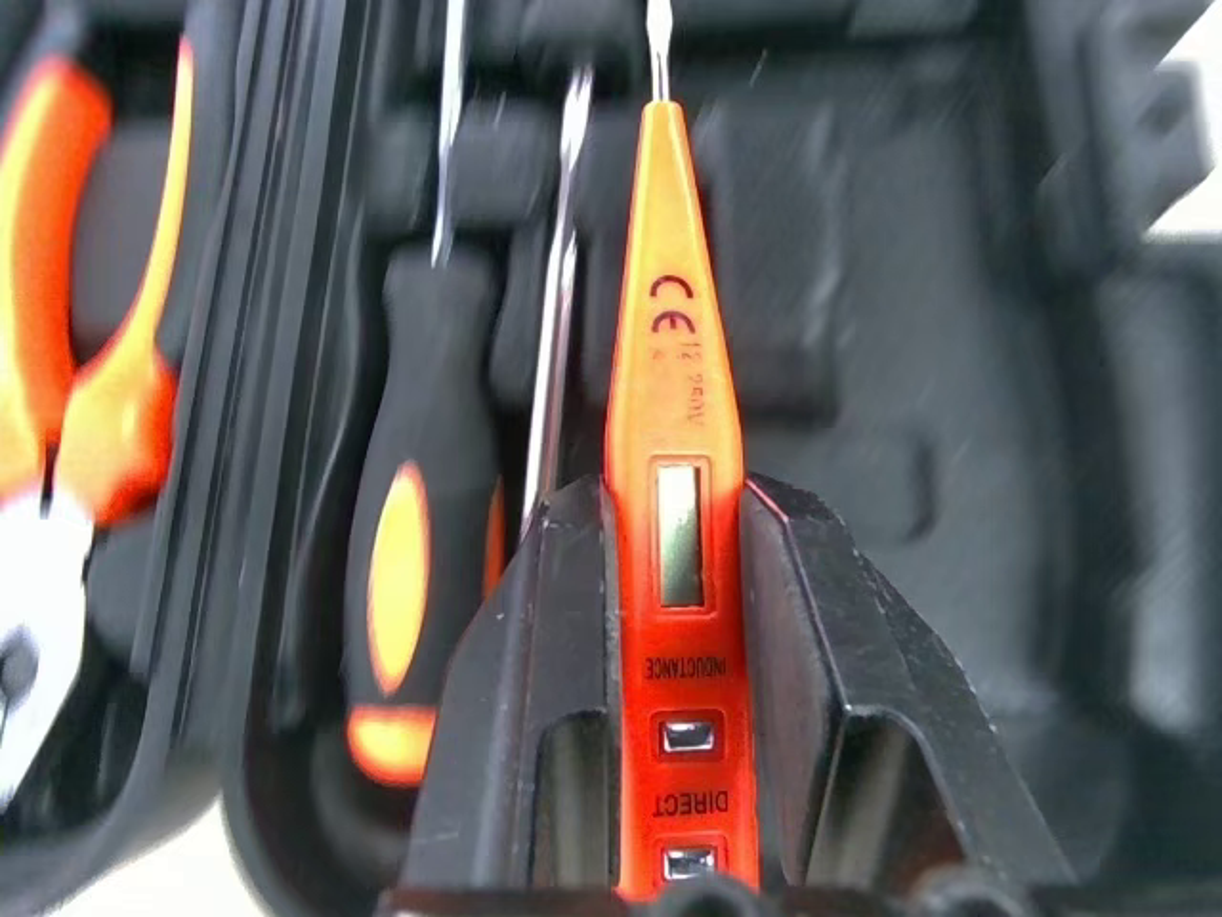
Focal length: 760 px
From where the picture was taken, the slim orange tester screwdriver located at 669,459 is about 9 cm away.
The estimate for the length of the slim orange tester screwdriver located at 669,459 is 10 cm.
